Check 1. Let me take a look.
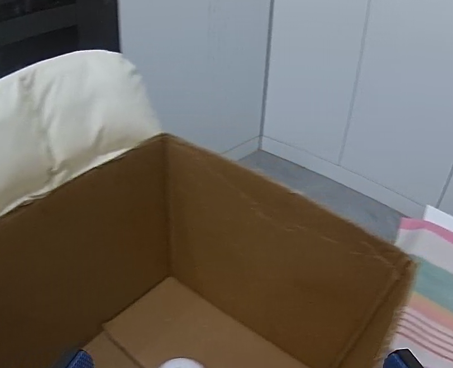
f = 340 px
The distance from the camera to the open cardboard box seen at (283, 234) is 0.308 m.
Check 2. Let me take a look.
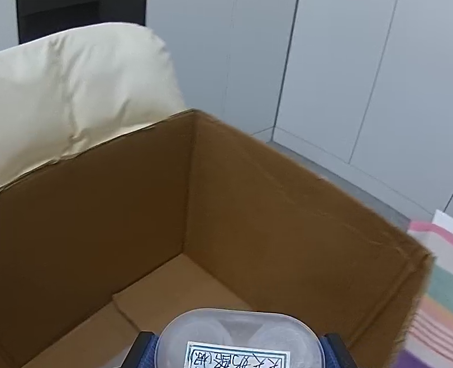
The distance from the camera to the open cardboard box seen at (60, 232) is 0.286 m.
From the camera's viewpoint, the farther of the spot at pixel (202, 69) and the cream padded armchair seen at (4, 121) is the spot at pixel (202, 69).
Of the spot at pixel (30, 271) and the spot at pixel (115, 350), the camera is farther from the spot at pixel (115, 350).
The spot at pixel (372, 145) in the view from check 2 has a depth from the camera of 1.344 m.
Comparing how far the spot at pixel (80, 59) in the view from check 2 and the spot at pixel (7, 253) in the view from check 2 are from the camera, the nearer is the spot at pixel (7, 253) in the view from check 2.
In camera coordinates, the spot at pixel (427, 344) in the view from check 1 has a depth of 0.333 m.
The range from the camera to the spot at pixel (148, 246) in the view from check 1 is 0.400 m.
